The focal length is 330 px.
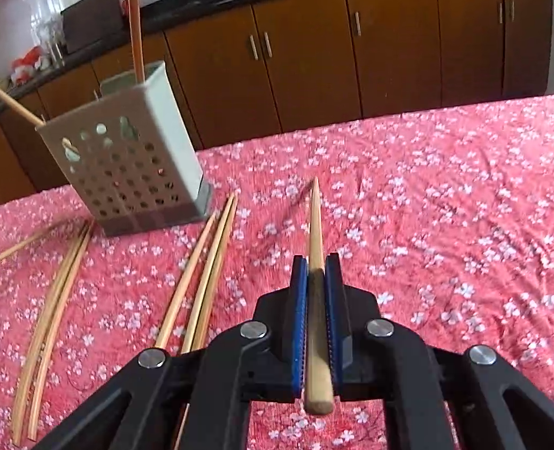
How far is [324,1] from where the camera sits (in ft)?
3.437

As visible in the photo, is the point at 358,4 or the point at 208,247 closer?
the point at 208,247

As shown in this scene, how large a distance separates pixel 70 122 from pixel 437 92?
1525 mm

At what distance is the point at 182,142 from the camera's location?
0.912ft

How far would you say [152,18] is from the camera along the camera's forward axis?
125.0cm

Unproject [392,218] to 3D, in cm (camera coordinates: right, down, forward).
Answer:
(9.2, -0.4, 25.3)

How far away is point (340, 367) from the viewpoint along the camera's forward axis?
73mm

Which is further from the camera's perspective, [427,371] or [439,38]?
[439,38]

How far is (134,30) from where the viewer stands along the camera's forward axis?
17.4 cm

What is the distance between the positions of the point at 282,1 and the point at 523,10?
116.3cm

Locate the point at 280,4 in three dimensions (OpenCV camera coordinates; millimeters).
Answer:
(-8, -830, 1051)

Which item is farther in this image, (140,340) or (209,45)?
(209,45)

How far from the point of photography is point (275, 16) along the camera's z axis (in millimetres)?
1088

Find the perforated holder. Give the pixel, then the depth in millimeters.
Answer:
(130,166), 264 millimeters

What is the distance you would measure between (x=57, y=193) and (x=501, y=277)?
56.4cm

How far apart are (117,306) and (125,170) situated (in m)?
0.117

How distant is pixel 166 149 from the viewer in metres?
0.254

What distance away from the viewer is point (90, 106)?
8.59 inches
